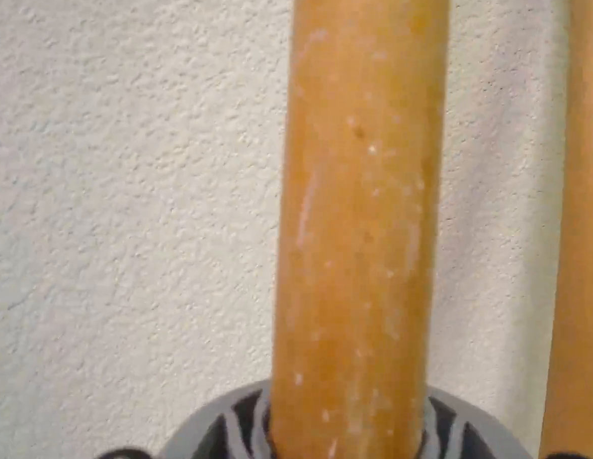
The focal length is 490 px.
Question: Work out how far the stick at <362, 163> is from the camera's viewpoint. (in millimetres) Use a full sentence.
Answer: From where the picture was taken, the stick at <362, 163> is about 82 millimetres away.

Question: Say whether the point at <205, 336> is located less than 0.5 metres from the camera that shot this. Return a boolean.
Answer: true

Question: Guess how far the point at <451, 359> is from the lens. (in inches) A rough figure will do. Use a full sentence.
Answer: Looking through the camera, the point at <451, 359> is about 12 inches away.

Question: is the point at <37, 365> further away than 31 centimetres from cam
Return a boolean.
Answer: false

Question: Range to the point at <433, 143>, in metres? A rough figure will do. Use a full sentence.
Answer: The point at <433, 143> sits 0.09 metres from the camera.

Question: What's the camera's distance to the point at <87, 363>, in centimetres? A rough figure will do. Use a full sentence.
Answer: Along the camera's viewing axis, the point at <87, 363> is 22 centimetres out.

